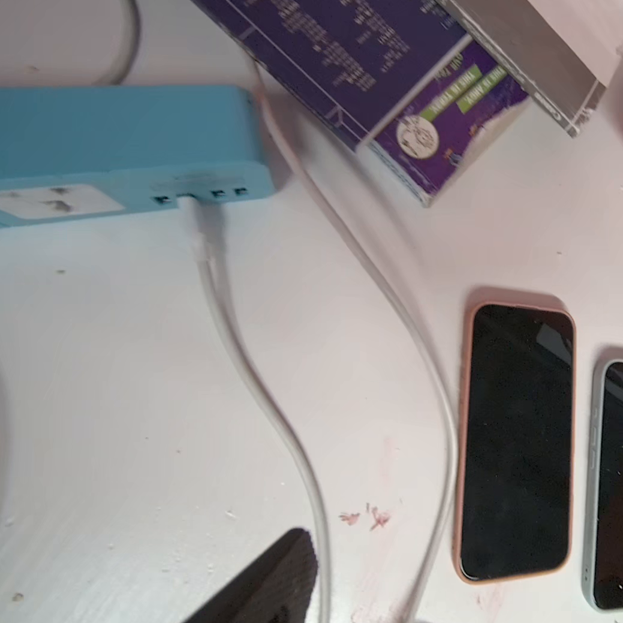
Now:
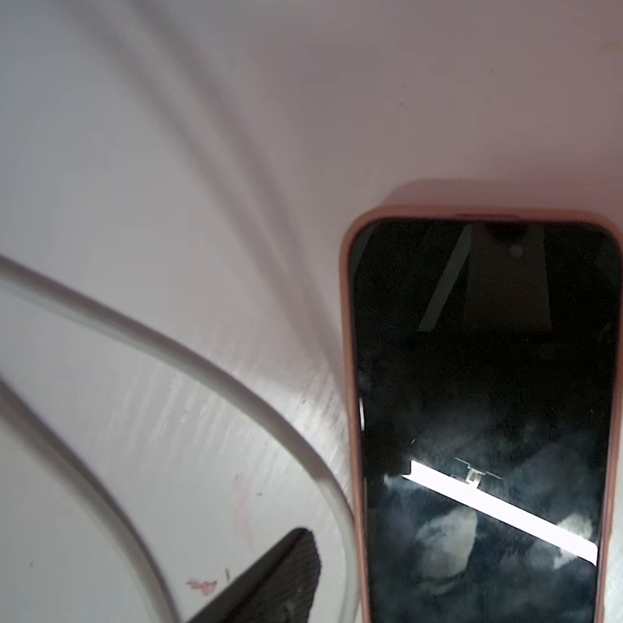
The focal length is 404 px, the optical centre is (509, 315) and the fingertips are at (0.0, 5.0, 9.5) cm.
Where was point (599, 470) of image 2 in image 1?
[569, 422]
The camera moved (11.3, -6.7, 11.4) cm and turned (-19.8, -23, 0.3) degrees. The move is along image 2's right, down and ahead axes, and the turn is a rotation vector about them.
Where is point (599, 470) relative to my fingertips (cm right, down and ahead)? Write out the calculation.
Same point in image 1: (569, 422)
Lens distortion: small
Corrected for the turn = (569, 422) rotated by (19.8, 23, -0.3) degrees = (752, 282)
Shift in y = 282 − 470 = -188 px
Pixels from centre = 282 − 315 = -33 px
Depth = (focal length × move down − pixels from centre × move ahead) ÷ shift = (404 × (-6.7) − (-33) × 11.4) ÷ (-188) = (-2706.8 − (-376.2)) ÷ (-188) = -2330.6 ÷ (-188) = 12.4 cm
Right of the camera ≈ 2.8 cm
Down from the camera ≈ 4.5 cm
From the fingertips = (right, down, depth) − fingertips = (2.8, 4.5, 12.4) − (0.0, 5.0, 9.5) = (2.8, -0.5, 2.9) cm
Between the fingers? no
